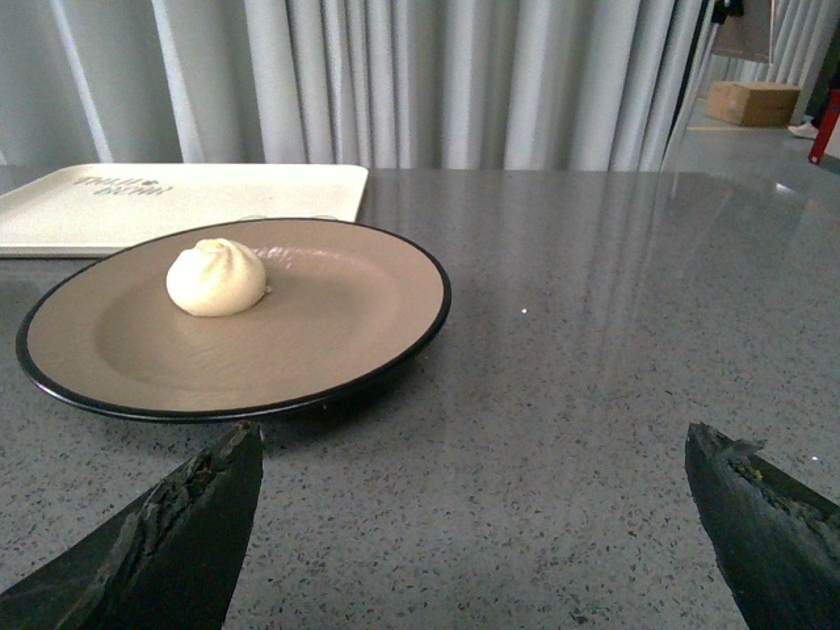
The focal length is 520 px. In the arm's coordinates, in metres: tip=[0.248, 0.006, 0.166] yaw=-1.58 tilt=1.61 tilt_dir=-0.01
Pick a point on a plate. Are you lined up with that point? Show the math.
Plate: pixel (328, 330)
Where the gripper would land if lowered vertically: below the image
Error right in the image ≈ -0.066 m
Error up in the image ≈ 0.193 m
Image right, in the arm's axes = (cos(yaw), sin(yaw)) = (cos(-1.58), sin(-1.58)) = (-0.009, -1.000)
Image up, in the arm's axes = (-sin(yaw), cos(yaw)) = (1.000, -0.009)
Move = error right · image right + error up · image up = -0.066 · (-0.009, -1.000) + 0.193 · (1.000, -0.009) = (0.194, 0.064) m
New position = tip + move = (0.248, 0.006) + (0.194, 0.064) = (0.442, 0.070) m
Distance to move = √(0.194² + 0.064²) = 0.204 m
Lined up (within 0.02 m)? 0.204 ≥ 0.02, so no
